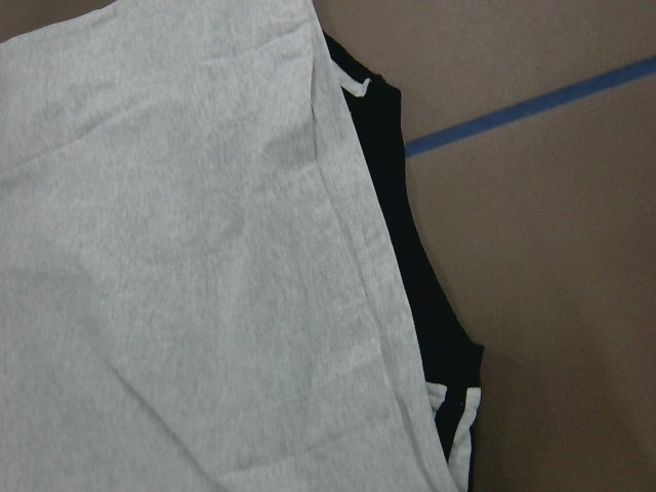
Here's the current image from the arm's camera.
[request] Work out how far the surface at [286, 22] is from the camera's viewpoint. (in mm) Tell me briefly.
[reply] From the lens, the surface at [286, 22] is about 332 millimeters away.
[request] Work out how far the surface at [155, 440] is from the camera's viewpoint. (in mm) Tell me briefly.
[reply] From the lens, the surface at [155, 440] is about 273 millimeters away.
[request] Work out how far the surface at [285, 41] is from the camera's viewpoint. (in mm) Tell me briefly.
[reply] From the lens, the surface at [285, 41] is about 327 millimeters away.
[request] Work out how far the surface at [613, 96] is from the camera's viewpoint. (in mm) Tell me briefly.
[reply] From the lens, the surface at [613, 96] is about 257 millimeters away.
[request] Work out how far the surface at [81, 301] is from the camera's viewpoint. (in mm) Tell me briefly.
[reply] From the lens, the surface at [81, 301] is about 313 millimeters away.
